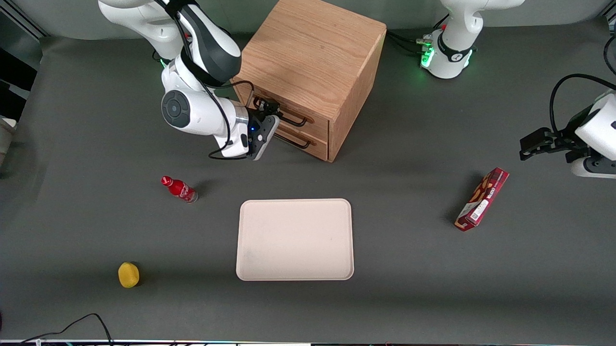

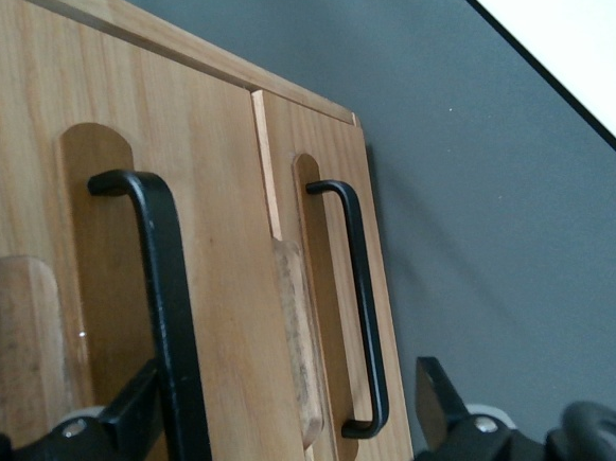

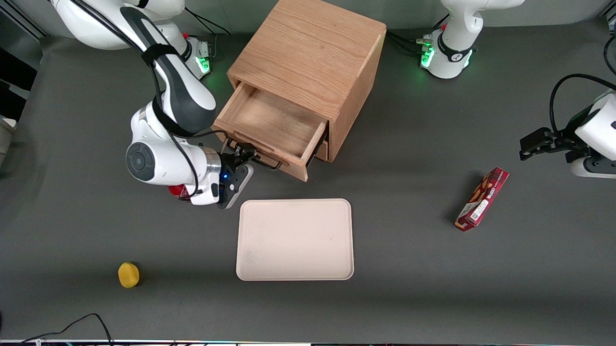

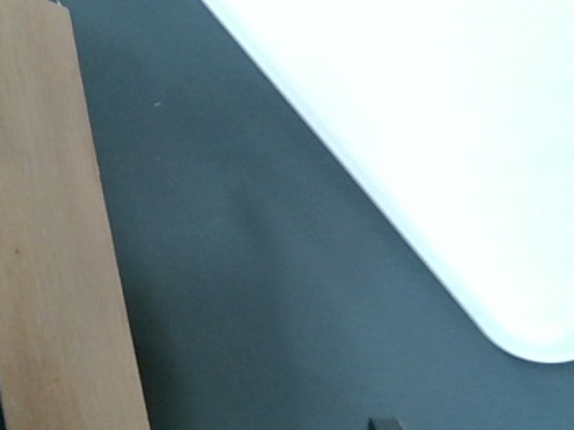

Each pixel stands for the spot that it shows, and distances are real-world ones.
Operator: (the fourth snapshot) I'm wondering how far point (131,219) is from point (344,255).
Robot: Just about 14.5 cm.
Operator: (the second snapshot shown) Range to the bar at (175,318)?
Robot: 13.7 cm or so.
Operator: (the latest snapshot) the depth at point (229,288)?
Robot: The camera is 39.2 cm from point (229,288).
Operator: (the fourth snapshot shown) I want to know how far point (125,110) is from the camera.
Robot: Roughly 41.1 cm from the viewpoint.
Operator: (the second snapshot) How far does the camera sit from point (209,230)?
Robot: It's roughly 20.4 cm from the lens.
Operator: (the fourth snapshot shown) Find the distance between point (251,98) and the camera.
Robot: It's 38.0 cm away.
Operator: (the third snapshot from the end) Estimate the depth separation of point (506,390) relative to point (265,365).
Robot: 11.2 cm, approximately.
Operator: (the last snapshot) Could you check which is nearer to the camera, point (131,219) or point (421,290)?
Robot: Point (421,290) is nearer.
